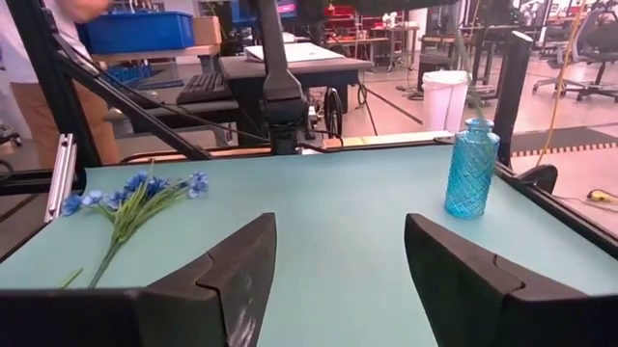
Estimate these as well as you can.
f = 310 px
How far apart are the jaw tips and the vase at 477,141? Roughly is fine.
36 cm

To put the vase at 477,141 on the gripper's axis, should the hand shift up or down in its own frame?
down

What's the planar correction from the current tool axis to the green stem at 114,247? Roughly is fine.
left: 27 cm; down: 18 cm

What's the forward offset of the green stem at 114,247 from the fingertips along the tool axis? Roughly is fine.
25 cm

